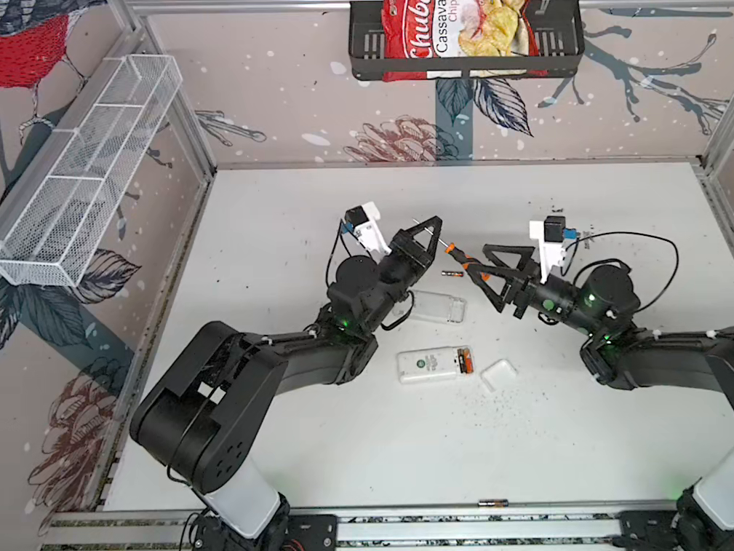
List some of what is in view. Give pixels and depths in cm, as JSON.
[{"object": "red cassava chips bag", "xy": [425, 15], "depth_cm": 88.3}]
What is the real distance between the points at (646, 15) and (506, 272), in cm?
61.6
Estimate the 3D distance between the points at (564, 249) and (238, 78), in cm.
77.0
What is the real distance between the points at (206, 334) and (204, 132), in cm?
81.6
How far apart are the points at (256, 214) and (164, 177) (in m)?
0.203
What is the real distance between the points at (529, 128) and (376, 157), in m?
0.367
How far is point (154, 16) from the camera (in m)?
0.993
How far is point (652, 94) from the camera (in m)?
1.147
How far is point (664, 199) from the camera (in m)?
1.175
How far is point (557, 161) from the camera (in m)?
1.262
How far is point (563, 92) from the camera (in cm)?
114.6
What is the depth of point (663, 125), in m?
1.213
